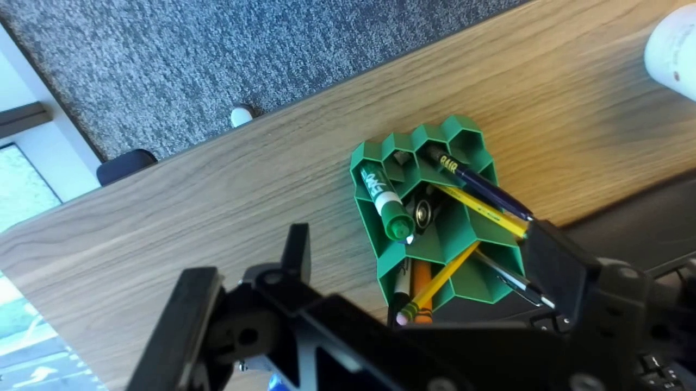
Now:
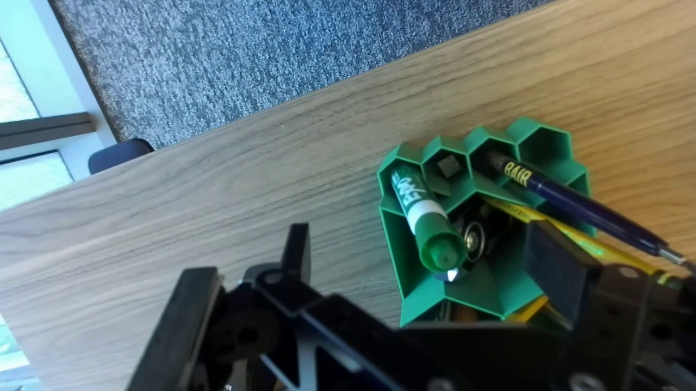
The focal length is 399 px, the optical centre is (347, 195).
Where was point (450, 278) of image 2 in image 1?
[408, 241]
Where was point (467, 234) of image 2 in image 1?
[418, 209]
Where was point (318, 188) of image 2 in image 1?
[303, 179]
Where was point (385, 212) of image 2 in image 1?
[358, 200]
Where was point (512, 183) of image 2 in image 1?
[446, 170]
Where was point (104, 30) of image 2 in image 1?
[42, 14]
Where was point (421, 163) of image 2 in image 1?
[381, 160]
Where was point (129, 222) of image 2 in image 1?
[146, 221]
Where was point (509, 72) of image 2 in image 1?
[440, 83]
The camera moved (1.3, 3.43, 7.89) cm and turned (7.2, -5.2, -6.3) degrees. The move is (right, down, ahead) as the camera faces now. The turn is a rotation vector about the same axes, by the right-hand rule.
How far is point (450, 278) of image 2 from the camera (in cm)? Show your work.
Same point in image 1: (408, 241)
Lens distortion: small
With the camera's turn undone = (408, 241) rotated by (-7.2, 5.2, 6.3) degrees = (439, 303)
Shift in y = 303 - 278 = 25 px
Pixels from centre = 303 - 195 = 108 px
Depth = (focal length * move down - pixels from centre * move ahead) / shift = (399 * 3.43 - 108 * 7.89) / 25 = (1368.57 - 852.12) / 25 = 516.45 / 25 = 20.7 cm
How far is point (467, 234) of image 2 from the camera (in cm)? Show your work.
Same point in image 1: (418, 209)
Lens distortion: small
With the camera's turn undone = (418, 209) rotated by (-7.2, 5.2, 6.3) degrees = (452, 271)
Shift in y = 271 - 234 = 37 px
Pixels from centre = 271 - 195 = 76 px
Depth = (focal length * move down - pixels from centre * move ahead) / shift = (399 * 3.43 - 76 * 7.89) / 37 = (1368.57 - 599.64) / 37 = 768.93 / 37 = 20.8 cm
